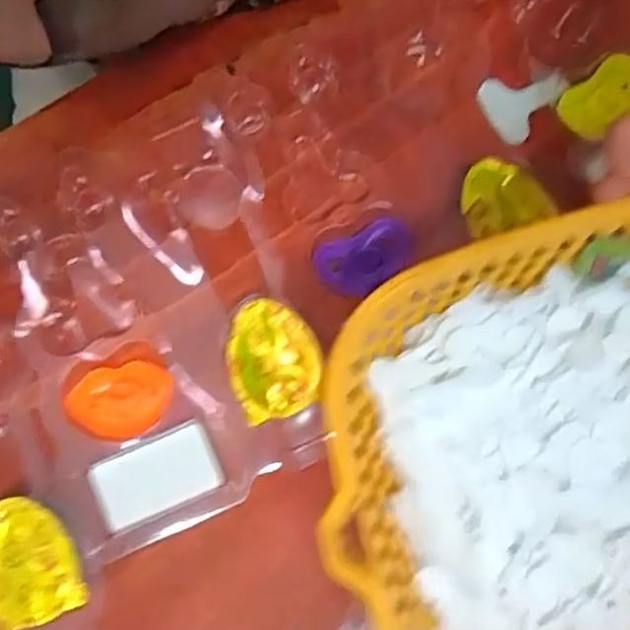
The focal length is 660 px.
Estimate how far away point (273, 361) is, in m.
0.286
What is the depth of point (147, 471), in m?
0.291
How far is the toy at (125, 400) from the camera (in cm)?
29.9
